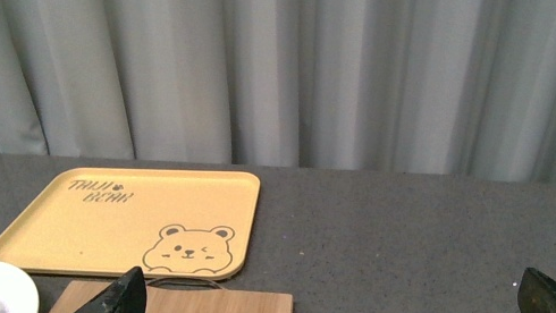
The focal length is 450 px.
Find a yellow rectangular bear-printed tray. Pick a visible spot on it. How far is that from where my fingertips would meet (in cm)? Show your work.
Where the fingertips would meet: pixel (322, 279), depth ≈ 10.0 cm
Yellow rectangular bear-printed tray: pixel (94, 223), depth ≈ 59.8 cm
Ahead = object depth − fingertip depth = 59.8 − 10.0 = 49.8 cm
Right of the fingertips ≈ -26.3 cm
Down from the fingertips ≈ 3.9 cm
Straight-line distance = √(ahead² + right² + down²) = √(49.8² + (-26.3)² + 3.9²) = 56.5 cm
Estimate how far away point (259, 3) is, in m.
0.62
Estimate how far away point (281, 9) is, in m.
0.62
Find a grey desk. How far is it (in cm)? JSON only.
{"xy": [422, 253], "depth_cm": 54.8}
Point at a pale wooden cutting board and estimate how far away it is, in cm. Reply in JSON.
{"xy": [220, 304], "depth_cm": 46.0}
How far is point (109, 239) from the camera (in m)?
0.57
